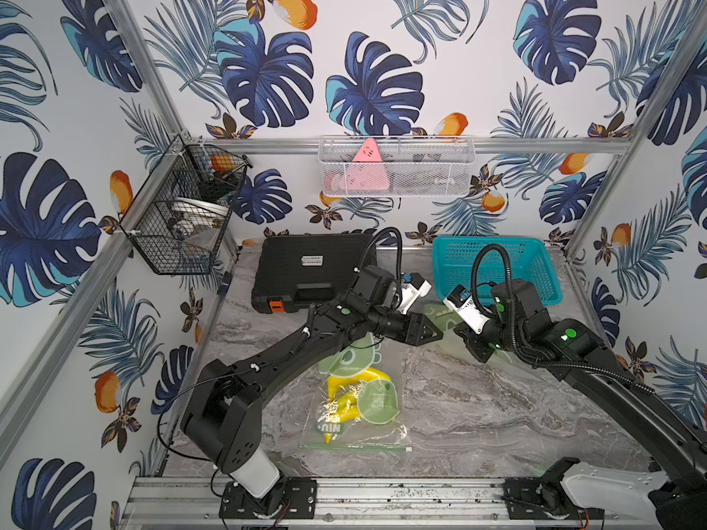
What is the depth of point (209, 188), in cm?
95.6
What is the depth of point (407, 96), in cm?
85.9
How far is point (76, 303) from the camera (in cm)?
60.3
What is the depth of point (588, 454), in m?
0.82
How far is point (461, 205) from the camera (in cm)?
113.8
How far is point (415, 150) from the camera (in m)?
0.94
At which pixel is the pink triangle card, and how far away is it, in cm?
(366, 172), 92.9 cm
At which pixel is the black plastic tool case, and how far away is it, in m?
(302, 271), 1.126 m
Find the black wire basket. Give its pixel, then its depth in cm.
(178, 222), 84.9 cm
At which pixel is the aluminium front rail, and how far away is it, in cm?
(380, 500), 76.8 cm
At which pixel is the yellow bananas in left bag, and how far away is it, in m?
(343, 403), 0.874 m
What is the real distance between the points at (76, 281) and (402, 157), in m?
0.77
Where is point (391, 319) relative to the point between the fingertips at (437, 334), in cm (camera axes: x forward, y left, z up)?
-7.3, 10.2, 3.9
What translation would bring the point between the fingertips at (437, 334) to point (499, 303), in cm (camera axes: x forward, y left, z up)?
-19.6, -7.2, 7.6
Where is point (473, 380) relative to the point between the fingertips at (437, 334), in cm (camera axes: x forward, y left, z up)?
16.6, -12.2, -14.3
